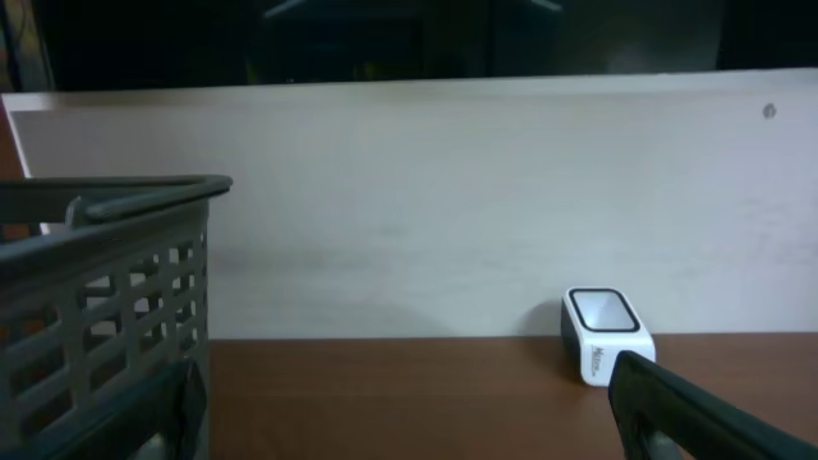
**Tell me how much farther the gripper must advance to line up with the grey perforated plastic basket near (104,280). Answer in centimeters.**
12.3 cm

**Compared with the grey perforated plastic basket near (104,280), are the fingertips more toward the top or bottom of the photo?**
bottom

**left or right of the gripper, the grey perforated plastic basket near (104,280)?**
left

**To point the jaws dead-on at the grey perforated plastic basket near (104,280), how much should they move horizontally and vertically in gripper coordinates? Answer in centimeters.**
left 17.1 cm; down 5.4 cm

